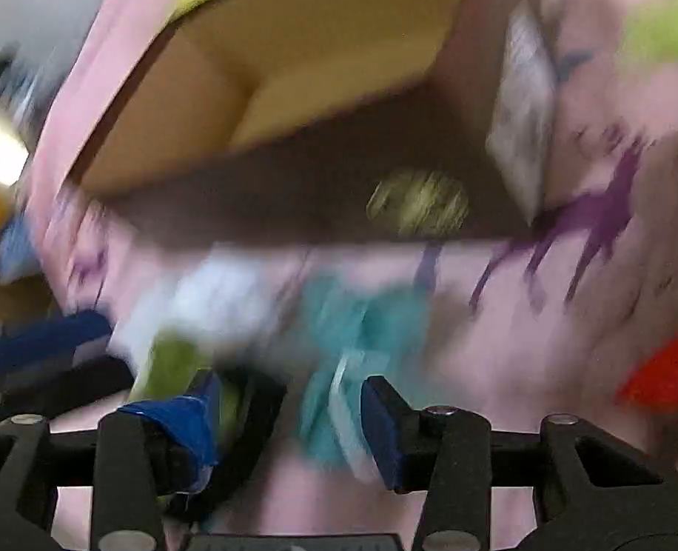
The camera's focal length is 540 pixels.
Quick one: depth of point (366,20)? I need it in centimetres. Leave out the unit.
39.5
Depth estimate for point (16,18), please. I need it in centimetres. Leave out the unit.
102.9
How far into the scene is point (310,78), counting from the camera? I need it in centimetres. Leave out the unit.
45.7
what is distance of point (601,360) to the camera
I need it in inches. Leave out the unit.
7.2
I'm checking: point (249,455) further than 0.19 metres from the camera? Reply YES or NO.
YES
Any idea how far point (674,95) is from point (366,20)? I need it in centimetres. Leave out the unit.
24.3
